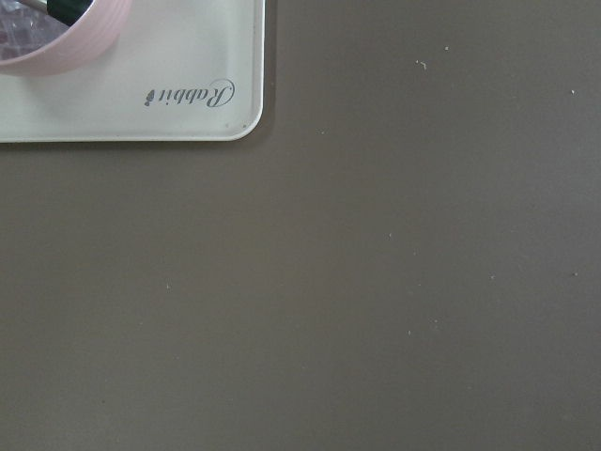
Range to point (526,316)? (Unit: inches) Answer: roughly 14.8 inches
Where along the depth axis is point (64,53), counting from the camera? (Unit: inches) Answer: roughly 14.1 inches
Give the 3D distance separating point (489,249) and point (526,316). (Unit: inches) Answer: roughly 2.5 inches
distance point (64,53) and point (245,99)
(Unit: inches) Answer: roughly 6.0 inches
What's the as-the-crow-flies distance from point (329,354) to point (528,337)? (Unit: inches) Answer: roughly 6.8 inches
How far is point (245,99) from where the picture was taken? (Unit: inches) Answer: roughly 16.0 inches
Say the depth of point (528,337). (Unit: inches) Answer: roughly 14.8 inches
